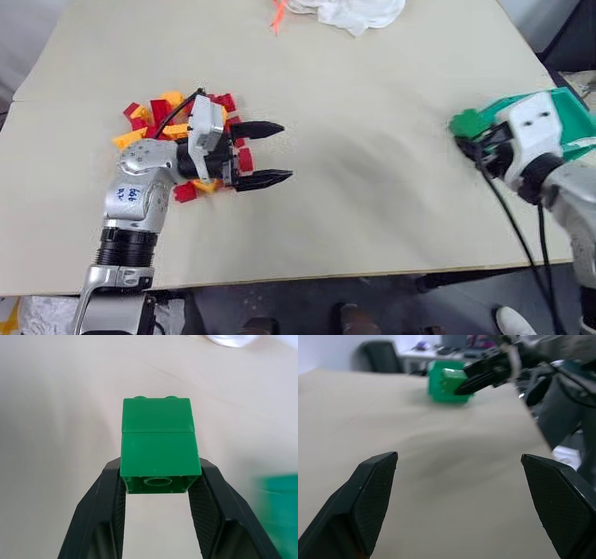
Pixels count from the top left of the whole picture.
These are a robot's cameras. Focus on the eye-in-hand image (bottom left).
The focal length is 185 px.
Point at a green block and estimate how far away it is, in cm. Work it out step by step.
Position in the image: (157, 444)
Endpoints: (121, 445), (197, 444)
Size in pixels = sqrt((197 - 121)^2 + (445 - 444)^2) = 76 px
Actual size: about 3.1 cm
Depth = focal length * actual size / size in pixels = 185 * 3.1 / 76 = 7.5 cm
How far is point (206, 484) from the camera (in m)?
0.07
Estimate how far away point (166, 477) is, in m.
0.07
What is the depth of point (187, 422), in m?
0.08
